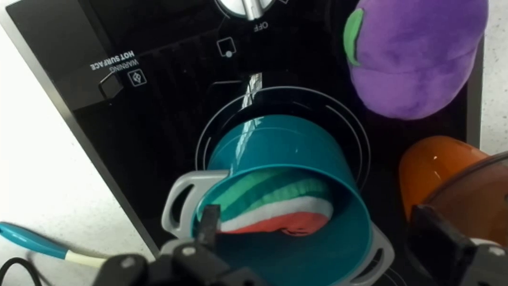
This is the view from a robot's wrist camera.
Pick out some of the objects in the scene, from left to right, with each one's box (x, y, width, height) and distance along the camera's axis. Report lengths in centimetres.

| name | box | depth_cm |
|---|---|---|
| striped plush toy | [197, 167, 136, 69] | 20.1 |
| purple eggplant plush | [343, 0, 145, 120] | 17.3 |
| orange pot | [399, 136, 90, 84] | 23.4 |

